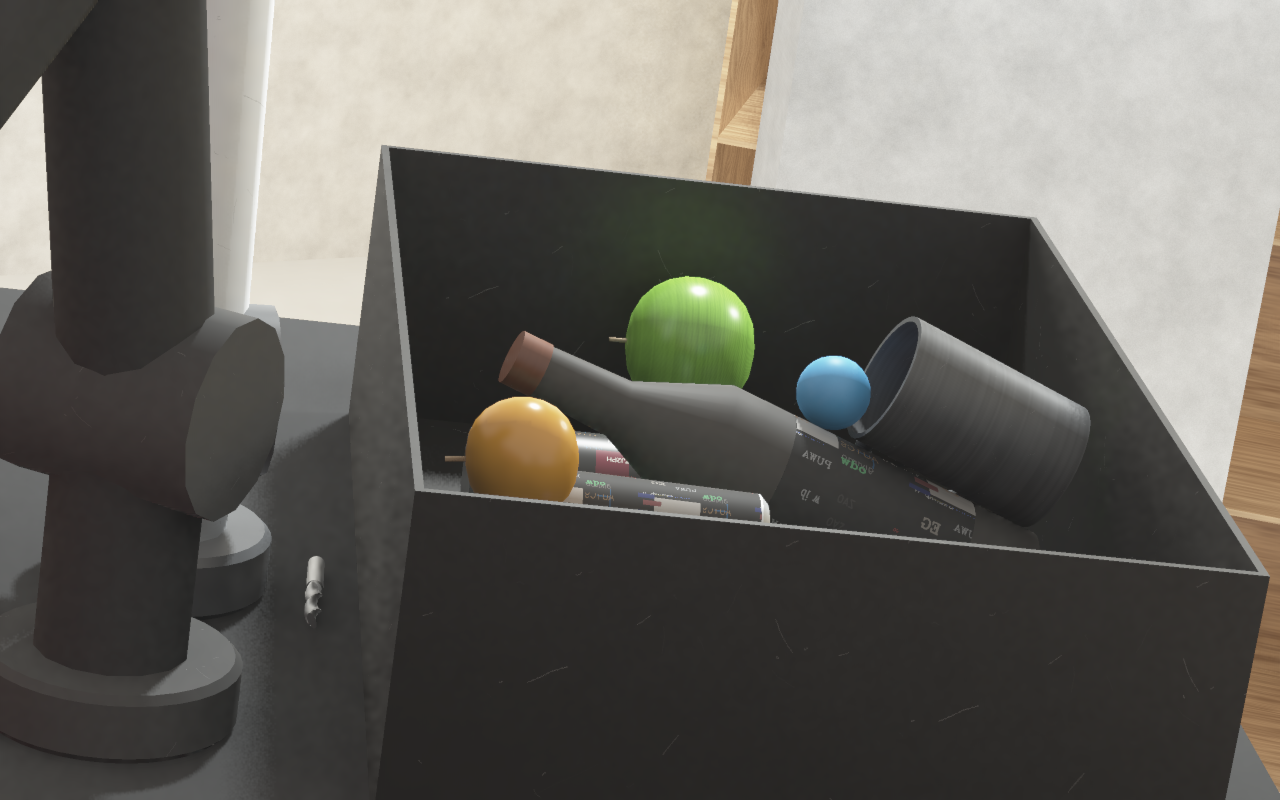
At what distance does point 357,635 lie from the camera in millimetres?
2076

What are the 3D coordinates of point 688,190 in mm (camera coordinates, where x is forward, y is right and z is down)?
(2382, 29, -126)

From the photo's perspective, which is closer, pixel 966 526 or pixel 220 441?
pixel 220 441

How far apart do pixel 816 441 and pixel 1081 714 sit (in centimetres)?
29.7

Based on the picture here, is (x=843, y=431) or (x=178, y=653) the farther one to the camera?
(x=843, y=431)

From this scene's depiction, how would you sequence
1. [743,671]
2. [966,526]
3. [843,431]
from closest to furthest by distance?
1. [743,671]
2. [966,526]
3. [843,431]

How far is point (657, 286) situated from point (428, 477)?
17.6 cm

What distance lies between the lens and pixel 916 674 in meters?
1.85

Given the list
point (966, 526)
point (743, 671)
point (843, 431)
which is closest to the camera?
point (743, 671)

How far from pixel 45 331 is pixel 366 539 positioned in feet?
1.01

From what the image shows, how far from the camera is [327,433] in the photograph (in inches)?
93.43

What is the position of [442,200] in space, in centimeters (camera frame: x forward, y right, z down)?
(237.1, -11.8, -11.9)

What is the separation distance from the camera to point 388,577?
191.0 cm

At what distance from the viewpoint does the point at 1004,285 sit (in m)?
2.42

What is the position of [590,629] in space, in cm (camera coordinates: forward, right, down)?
(182.5, -2.3, 10.5)

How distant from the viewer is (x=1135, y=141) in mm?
3504

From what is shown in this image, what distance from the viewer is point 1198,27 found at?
3.48 m

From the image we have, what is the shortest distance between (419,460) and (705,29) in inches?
141.92

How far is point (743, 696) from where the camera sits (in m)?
1.84

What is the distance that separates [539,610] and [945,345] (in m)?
0.38

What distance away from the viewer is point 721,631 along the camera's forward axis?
1831 mm

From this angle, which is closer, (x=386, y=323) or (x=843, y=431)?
(x=386, y=323)

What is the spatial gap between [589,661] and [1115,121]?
1762 millimetres
